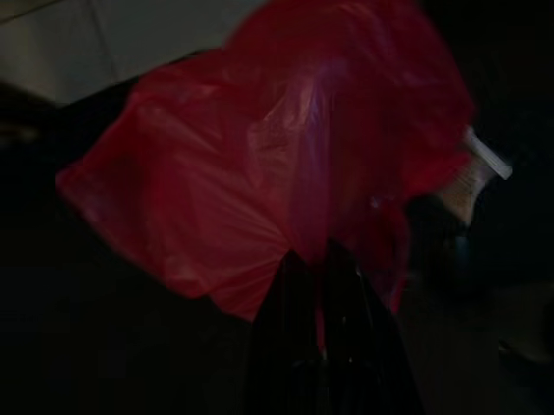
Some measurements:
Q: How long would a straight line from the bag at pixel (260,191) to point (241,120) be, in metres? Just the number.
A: 0.023
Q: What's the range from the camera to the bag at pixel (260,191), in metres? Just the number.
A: 0.108
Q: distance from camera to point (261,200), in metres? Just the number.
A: 0.109
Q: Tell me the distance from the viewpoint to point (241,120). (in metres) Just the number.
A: 0.110
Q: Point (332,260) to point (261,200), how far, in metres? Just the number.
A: 0.032
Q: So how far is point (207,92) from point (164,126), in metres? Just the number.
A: 0.022
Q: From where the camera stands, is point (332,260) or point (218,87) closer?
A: point (332,260)
